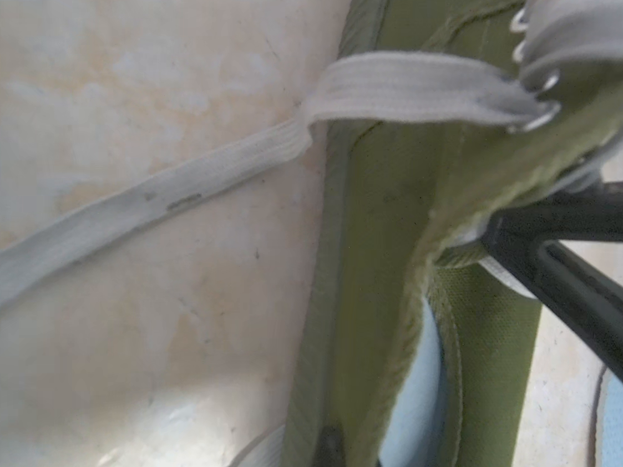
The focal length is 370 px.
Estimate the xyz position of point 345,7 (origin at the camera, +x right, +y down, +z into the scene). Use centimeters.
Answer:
(1.2, -7.4, 12.8)

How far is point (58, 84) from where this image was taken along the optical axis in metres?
0.095

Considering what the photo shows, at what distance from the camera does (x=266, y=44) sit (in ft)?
0.384

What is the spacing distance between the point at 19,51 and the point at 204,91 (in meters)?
0.042

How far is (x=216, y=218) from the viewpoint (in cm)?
11.4

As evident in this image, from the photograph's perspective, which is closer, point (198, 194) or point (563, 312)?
point (563, 312)

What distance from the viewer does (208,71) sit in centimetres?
11.0

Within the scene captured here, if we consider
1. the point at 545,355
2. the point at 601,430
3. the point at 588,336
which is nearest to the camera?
the point at 588,336

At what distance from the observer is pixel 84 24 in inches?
3.77

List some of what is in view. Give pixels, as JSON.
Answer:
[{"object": "insole", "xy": [419, 394]}, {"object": "shoe", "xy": [392, 198]}, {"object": "laces", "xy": [392, 90]}]

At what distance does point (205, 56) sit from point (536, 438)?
23.6 cm

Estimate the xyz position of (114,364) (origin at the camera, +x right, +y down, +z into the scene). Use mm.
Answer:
(-53, 33, 105)

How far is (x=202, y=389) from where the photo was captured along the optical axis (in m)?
0.116

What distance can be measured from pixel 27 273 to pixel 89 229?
0.016 metres

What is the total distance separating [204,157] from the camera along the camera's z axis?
11.1cm

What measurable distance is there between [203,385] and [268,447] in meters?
0.032

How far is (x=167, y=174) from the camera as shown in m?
0.107

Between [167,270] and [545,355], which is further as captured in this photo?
[545,355]
